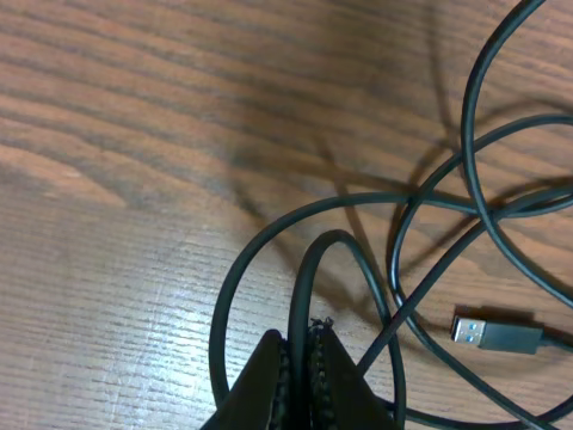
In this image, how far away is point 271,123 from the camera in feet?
0.544

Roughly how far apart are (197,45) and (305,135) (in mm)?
58

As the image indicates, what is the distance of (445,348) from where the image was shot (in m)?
0.176

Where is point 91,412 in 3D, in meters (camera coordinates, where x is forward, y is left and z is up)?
(0.174, 0.087, -0.088)

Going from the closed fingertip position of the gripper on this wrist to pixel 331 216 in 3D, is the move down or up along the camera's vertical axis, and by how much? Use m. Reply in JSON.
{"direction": "up", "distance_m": 0.033}

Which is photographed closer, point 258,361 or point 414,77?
point 258,361

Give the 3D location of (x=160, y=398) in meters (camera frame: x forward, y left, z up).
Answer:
(0.175, 0.056, -0.082)

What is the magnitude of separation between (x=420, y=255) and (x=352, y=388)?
11.8 cm

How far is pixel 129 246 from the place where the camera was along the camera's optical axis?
169 millimetres

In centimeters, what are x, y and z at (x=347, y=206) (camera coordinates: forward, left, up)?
(17.0, -2.7, 0.4)

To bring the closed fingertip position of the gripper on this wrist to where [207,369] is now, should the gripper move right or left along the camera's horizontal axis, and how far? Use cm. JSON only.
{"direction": "left", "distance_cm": 3.8}

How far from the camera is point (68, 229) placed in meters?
0.167

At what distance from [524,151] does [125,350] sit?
199mm

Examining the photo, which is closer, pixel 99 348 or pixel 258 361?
pixel 258 361

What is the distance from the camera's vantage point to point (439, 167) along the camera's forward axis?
16.7 cm

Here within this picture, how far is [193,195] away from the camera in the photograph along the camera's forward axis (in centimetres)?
16.7

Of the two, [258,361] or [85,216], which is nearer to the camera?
[258,361]

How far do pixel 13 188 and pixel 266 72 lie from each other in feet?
0.384

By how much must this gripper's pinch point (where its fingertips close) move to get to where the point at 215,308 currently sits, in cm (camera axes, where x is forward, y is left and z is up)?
(7.3, 3.3, -0.7)

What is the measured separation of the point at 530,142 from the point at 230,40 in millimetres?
139

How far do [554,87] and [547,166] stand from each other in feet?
0.115

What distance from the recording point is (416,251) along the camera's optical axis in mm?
172

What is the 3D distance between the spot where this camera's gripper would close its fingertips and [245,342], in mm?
84

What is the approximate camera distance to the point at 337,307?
0.173 m

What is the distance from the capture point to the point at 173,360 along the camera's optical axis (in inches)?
6.82
